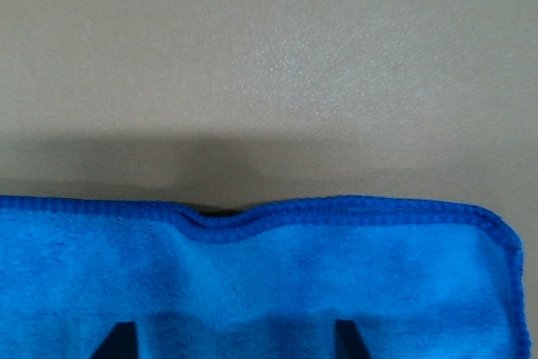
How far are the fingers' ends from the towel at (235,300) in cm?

~2.1 centimetres

